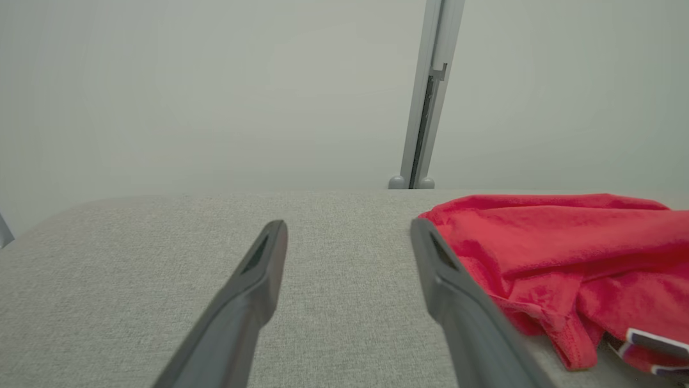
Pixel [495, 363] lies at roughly 58 millimeters from the camera.
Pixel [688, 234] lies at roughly 182 millimeters from the camera.
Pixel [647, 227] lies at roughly 199 millimeters from the camera.
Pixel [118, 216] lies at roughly 360 millimeters from the camera.
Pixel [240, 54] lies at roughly 622 millimeters from the camera.
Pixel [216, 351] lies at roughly 62 millimeters from the camera.
